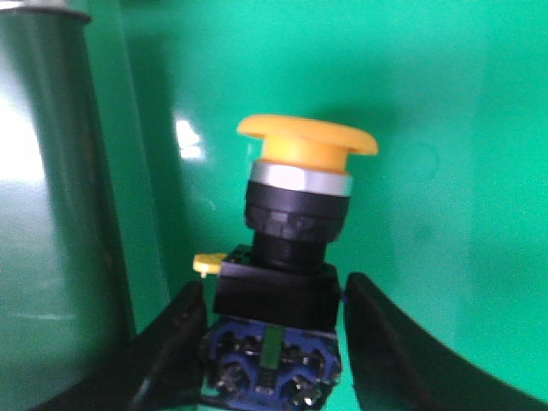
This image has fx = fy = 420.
Does the spot at pixel (144, 115) or the spot at pixel (306, 273) sit farther from the camera?

Looks like the spot at pixel (144, 115).

The spot at pixel (339, 193) vs the spot at pixel (513, 63): is the first one nearer the camera?

yep

Answer this for the image: the spot at pixel (514, 238) closer to the camera than the spot at pixel (155, 369)?

nope

Quick one: depth of the spot at pixel (489, 342) in meters?

The depth is 0.178 metres.

The spot at pixel (339, 193) and the spot at pixel (144, 115): distance in meters?

Approximately 0.087 metres.

